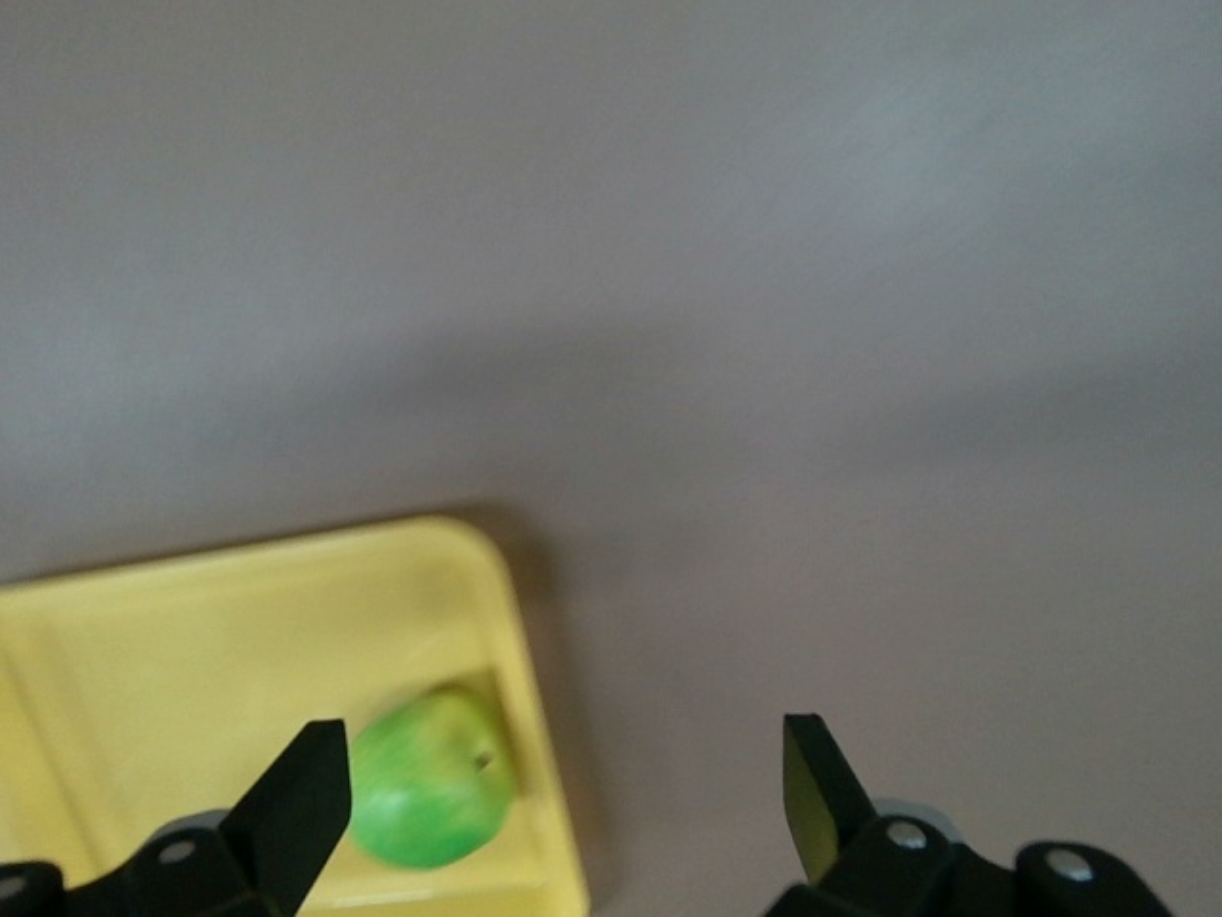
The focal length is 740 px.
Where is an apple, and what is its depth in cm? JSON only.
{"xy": [430, 780], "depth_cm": 33.9}
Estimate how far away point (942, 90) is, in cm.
31.0
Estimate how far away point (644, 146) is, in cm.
32.5
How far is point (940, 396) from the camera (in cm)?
34.4
